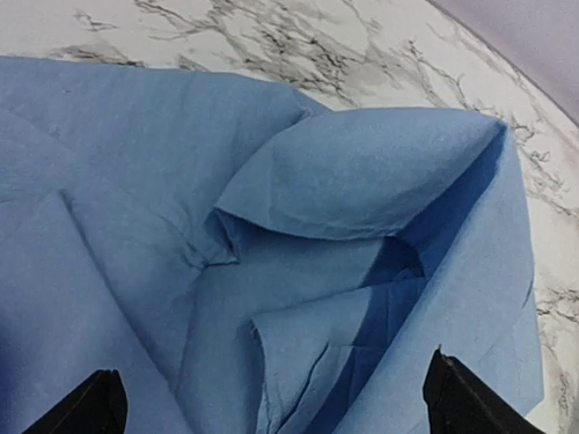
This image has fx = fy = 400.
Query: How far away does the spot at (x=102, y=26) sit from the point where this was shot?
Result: 22.6 centimetres.
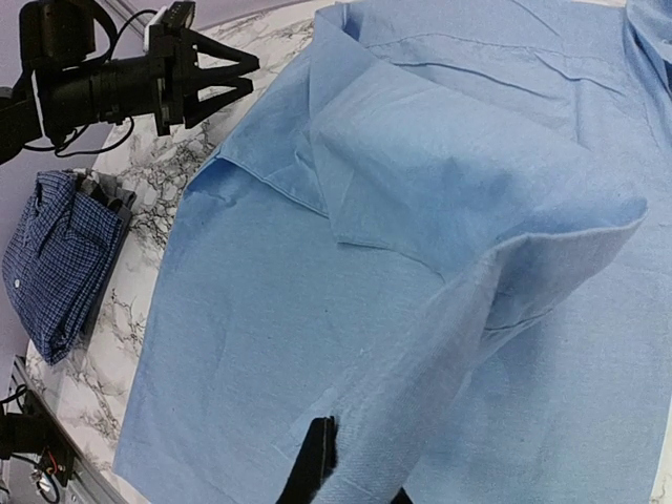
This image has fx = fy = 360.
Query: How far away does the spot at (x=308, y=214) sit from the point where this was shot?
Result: 31.1 centimetres.
